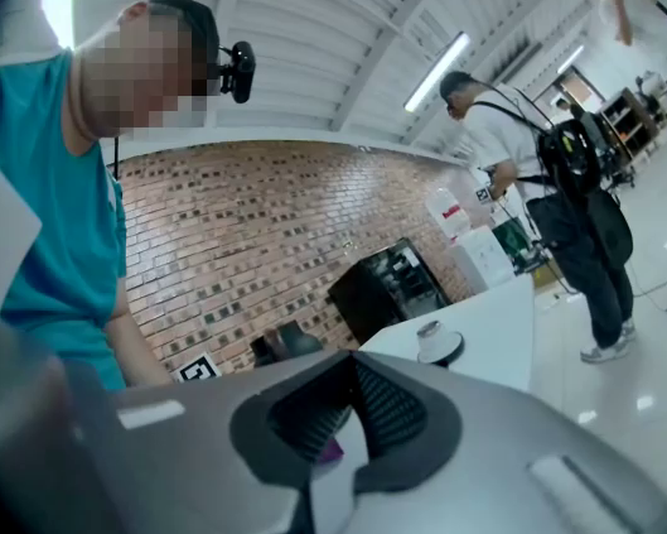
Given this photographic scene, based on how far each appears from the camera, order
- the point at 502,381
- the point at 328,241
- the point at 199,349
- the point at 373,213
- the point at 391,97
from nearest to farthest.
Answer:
1. the point at 502,381
2. the point at 199,349
3. the point at 328,241
4. the point at 373,213
5. the point at 391,97

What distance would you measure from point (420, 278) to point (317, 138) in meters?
1.809

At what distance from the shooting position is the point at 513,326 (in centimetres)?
22.4

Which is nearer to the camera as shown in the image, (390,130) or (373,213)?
(373,213)

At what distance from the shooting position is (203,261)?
35.51 inches

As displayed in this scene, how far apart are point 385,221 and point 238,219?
1.184m

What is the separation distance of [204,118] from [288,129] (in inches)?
31.71

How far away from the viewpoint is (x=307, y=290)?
3.513 feet

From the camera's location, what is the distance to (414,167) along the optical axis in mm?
2574

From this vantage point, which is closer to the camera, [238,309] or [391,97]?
[238,309]

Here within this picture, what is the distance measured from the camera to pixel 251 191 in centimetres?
119.8

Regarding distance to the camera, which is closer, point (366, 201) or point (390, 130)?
point (366, 201)

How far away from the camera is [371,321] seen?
876mm

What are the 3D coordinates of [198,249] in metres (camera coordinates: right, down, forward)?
(-0.724, -0.089, 0.914)

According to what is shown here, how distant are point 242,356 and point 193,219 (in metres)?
0.802

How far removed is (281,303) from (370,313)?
1.506ft

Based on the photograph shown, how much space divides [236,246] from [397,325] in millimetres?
915

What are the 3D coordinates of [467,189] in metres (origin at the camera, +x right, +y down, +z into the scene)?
(2.980, -1.730, 3.490)

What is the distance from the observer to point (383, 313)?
782mm

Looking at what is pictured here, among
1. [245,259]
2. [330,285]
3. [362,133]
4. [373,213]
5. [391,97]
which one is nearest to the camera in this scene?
[245,259]

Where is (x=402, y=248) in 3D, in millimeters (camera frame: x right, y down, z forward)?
(348, -95, 912)

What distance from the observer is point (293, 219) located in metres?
1.244

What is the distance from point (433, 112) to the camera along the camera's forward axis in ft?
8.007
